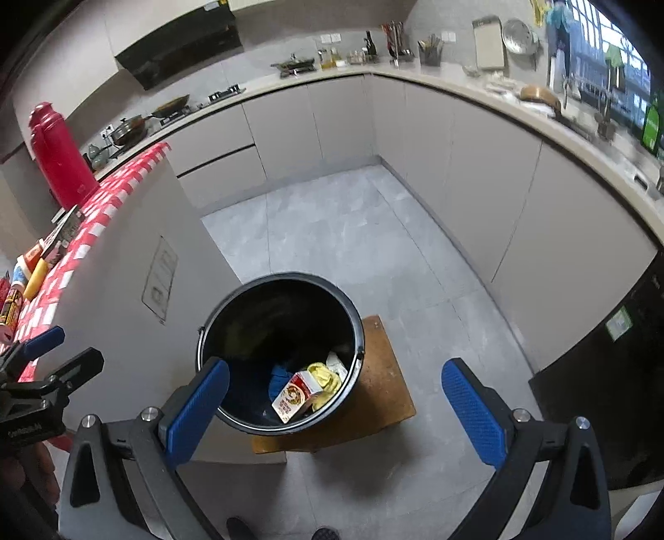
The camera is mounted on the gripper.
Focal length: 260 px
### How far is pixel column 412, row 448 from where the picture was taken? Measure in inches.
It's 29.0 inches away.

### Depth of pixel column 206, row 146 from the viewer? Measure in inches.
That's 55.0 inches.

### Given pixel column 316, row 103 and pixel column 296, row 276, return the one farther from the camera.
That would be pixel column 316, row 103.

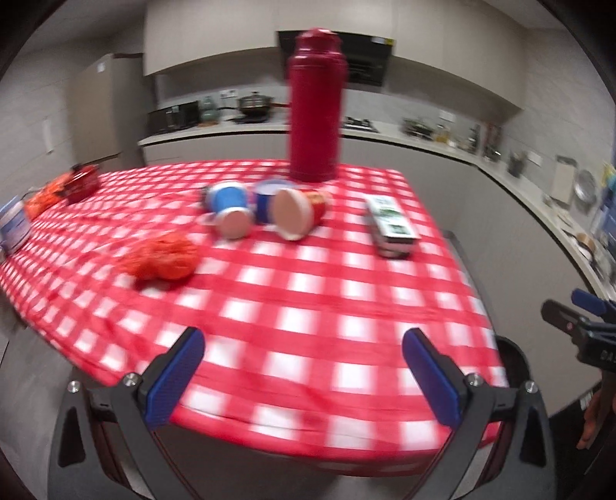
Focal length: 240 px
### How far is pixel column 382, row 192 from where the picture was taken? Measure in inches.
It's 19.9 inches away.

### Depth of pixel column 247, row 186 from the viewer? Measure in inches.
That's 19.6 inches.

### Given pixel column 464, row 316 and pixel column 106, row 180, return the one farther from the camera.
That would be pixel column 106, row 180.

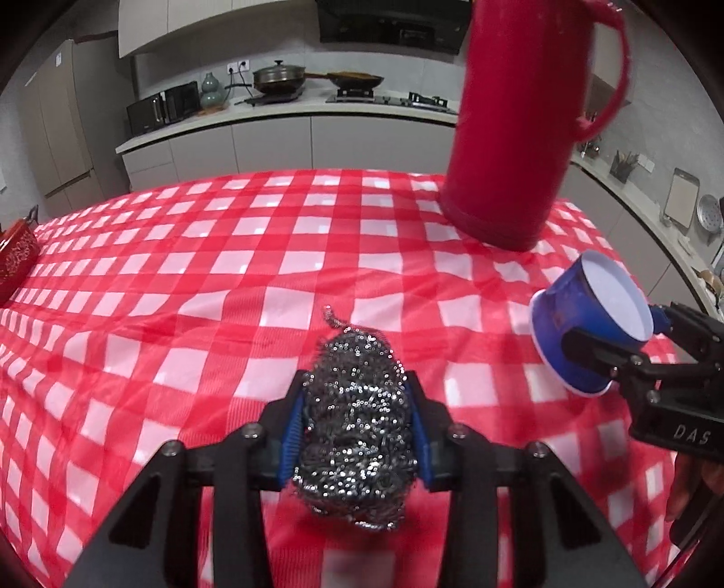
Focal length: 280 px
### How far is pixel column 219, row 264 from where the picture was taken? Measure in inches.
It's 8.7 inches away.

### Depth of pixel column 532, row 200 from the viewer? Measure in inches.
That's 8.2 inches.

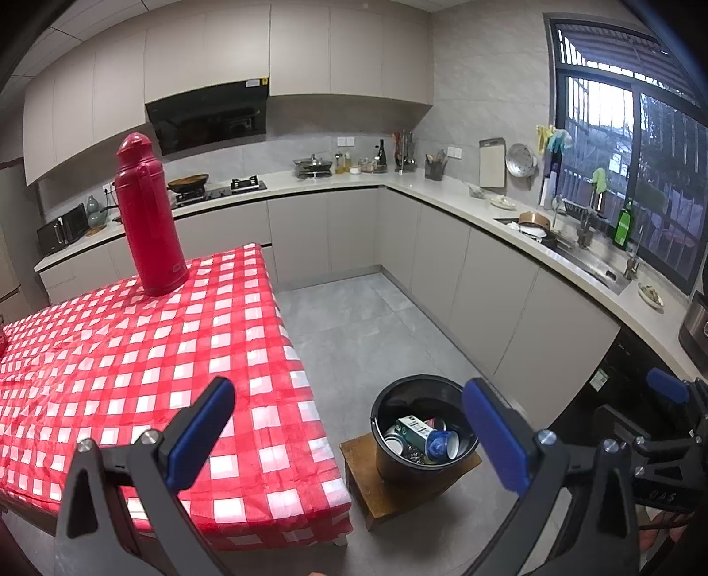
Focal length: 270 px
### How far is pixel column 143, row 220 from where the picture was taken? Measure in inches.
It's 17.2 inches away.

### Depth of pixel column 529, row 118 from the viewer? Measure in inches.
That's 42.4 inches.

